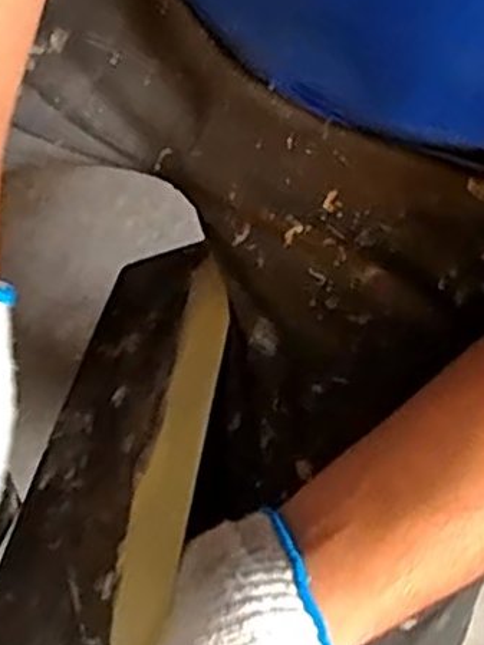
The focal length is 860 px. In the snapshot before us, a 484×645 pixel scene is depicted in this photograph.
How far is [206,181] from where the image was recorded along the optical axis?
17.50 inches

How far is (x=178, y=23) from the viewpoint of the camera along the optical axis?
40.1 centimetres

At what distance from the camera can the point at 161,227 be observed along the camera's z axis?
81.6 centimetres

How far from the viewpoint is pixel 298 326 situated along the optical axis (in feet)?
1.332

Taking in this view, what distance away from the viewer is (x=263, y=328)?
0.407 m

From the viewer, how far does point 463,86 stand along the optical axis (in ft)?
0.973

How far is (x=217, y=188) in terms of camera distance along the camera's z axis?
44.1 cm

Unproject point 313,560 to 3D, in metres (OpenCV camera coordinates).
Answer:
(0.024, 0.080, 0.309)

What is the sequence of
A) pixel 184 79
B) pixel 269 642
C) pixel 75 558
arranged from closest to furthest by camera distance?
pixel 269 642 < pixel 75 558 < pixel 184 79

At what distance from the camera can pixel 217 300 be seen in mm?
444

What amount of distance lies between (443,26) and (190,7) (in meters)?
0.162

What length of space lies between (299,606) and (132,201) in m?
0.577

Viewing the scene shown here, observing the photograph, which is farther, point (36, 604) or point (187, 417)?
point (187, 417)

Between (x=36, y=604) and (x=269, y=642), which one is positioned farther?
(x=36, y=604)

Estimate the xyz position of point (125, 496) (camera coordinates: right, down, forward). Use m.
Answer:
(-0.048, 0.069, 0.365)

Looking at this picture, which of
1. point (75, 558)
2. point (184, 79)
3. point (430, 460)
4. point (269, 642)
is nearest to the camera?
point (269, 642)

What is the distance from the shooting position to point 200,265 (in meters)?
0.479

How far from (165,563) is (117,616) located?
24 millimetres

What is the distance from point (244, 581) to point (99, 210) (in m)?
0.567

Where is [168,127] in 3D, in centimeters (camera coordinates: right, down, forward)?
(-3.7, -10.1, 42.9)

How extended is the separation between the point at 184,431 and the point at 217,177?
0.446 feet

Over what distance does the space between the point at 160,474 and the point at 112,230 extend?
1.578 feet

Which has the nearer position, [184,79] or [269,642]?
[269,642]
